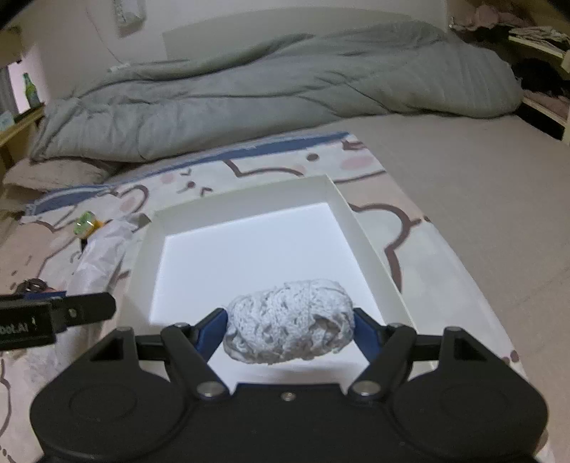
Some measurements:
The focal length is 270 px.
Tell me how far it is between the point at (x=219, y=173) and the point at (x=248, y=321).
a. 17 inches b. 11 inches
a

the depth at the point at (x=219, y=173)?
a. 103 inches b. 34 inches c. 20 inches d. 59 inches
c

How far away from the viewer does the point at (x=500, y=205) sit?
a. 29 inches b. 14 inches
b

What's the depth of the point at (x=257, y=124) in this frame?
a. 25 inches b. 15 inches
a

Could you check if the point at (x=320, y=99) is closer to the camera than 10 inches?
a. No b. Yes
a

